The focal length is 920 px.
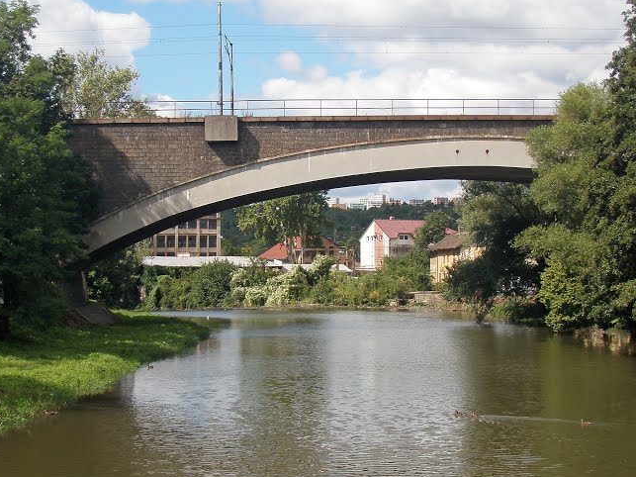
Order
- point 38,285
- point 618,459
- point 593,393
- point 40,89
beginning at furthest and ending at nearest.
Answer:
point 40,89
point 38,285
point 593,393
point 618,459

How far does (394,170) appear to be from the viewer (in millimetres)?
36209

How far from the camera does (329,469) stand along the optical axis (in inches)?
555

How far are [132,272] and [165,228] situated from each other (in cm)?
2434

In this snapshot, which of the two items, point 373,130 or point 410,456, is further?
point 373,130

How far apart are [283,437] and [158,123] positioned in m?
22.3

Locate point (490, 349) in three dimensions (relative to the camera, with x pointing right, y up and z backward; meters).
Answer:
(6.55, -4.24, -34.73)

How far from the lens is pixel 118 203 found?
121ft

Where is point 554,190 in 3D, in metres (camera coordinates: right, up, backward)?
(8.95, 1.81, -34.58)

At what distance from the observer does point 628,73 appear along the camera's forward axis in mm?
27945

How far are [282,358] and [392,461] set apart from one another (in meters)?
17.2

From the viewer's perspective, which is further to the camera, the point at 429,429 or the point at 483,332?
the point at 483,332

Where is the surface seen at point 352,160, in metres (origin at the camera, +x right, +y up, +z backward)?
(1.37, 3.06, -36.18)

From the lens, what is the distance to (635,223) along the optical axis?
2726cm

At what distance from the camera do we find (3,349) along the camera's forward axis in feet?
82.2

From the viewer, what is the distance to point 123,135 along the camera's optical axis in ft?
121

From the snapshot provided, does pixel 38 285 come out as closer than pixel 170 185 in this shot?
Yes

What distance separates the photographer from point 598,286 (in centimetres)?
2891

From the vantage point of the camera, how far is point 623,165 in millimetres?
28297

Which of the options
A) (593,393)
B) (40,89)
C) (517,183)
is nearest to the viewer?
(593,393)

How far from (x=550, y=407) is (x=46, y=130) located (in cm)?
2321

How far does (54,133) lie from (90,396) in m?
11.9

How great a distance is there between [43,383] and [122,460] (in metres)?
6.42
